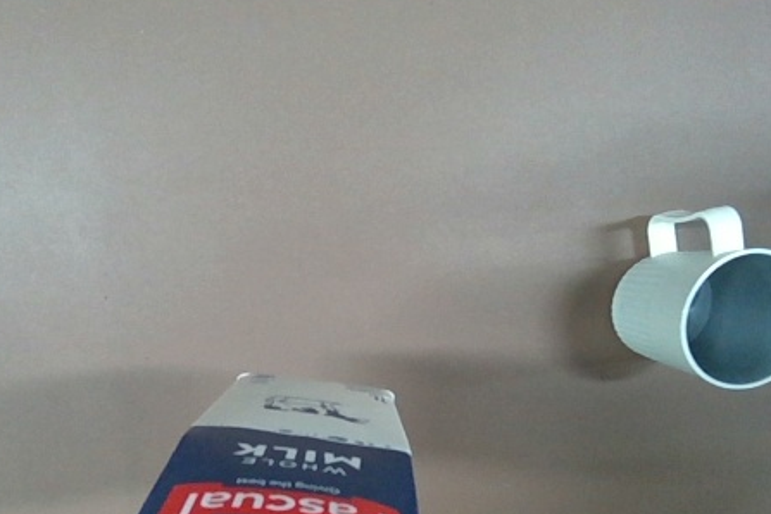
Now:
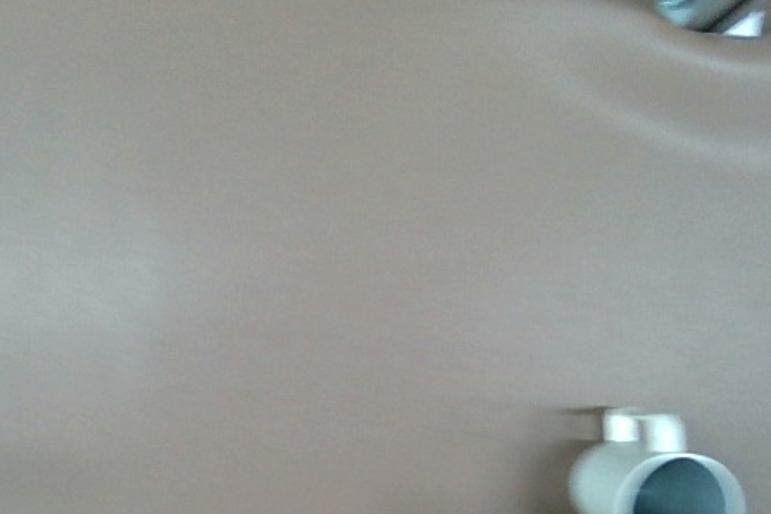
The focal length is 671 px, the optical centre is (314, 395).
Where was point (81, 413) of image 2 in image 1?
[41, 317]
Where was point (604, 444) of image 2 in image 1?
[649, 259]
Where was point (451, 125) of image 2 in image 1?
out of view
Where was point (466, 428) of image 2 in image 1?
[486, 266]
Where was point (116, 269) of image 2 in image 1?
[46, 138]
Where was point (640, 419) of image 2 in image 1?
[687, 221]
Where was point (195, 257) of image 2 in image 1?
[138, 108]
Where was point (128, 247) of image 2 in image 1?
[55, 107]
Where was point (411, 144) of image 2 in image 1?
out of view
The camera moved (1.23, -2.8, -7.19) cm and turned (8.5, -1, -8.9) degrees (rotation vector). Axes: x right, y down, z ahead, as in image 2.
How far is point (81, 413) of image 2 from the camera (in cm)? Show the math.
Same point in image 1: (41, 317)
Lens distortion: small
Corrected for the turn = (41, 317) rotated by (-8.5, 1, 8.9) degrees = (65, 377)
Disparity in y = 377 − 413 = -36 px
Pixels from centre = 377 − 395 = -18 px
Depth = (focal length × move down − pixels from centre × move ahead) ÷ disparity = (671 × (-2.8) − (-18) × (-7.19)) ÷ (-36) = (-1878.8 − 129.42) ÷ (-36) = -2008.22 ÷ (-36) = 55.8 cm
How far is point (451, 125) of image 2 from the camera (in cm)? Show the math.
Same point in image 1: out of view, so can't triangulate
Depth ≈ 53.8 cm
